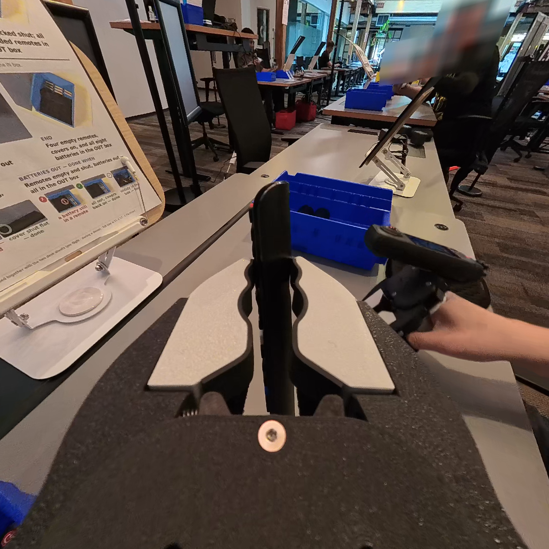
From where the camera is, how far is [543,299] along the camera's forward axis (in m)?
1.418

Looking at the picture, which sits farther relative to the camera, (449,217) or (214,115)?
(214,115)

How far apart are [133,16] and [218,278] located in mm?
2073

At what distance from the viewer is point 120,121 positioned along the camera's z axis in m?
0.328

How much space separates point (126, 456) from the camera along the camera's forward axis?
46 millimetres

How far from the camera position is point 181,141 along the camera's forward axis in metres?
2.322

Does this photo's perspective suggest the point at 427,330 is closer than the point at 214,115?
Yes

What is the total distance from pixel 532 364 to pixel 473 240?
7.063ft

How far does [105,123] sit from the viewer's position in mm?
312

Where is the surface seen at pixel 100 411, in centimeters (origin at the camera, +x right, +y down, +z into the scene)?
(-4.3, 3.3, 5.6)

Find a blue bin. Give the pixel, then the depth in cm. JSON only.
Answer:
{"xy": [335, 237], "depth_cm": 46.8}

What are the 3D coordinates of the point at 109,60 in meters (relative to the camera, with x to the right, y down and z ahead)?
(-2.712, -3.509, 3.777)

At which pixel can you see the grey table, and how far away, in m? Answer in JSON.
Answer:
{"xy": [208, 237], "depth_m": 0.559}

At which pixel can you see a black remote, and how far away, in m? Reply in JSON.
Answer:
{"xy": [272, 226], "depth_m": 0.117}

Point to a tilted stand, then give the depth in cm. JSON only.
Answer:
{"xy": [59, 148], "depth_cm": 27.1}

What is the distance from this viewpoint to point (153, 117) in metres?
4.693

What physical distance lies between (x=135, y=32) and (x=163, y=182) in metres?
1.236

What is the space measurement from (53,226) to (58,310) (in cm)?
18.9

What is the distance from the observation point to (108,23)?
366.9 centimetres

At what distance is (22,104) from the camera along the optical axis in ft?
0.799

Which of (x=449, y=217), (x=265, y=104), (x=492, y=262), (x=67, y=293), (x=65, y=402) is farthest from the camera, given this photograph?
(x=265, y=104)
